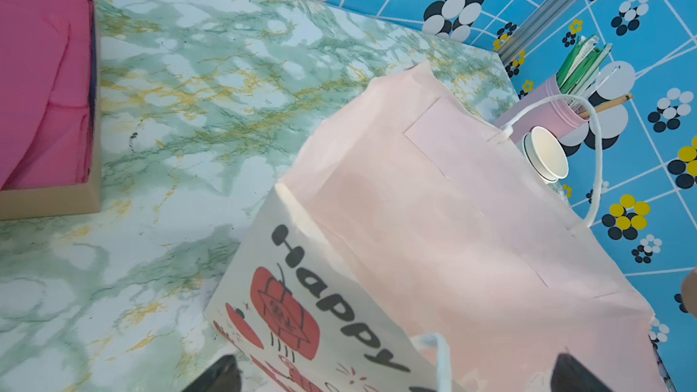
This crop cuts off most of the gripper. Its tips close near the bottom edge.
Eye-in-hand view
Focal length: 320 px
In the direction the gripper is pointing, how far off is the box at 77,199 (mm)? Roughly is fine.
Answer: approximately 163 mm
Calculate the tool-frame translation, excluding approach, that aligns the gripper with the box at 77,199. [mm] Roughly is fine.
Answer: left 248 mm, down 33 mm
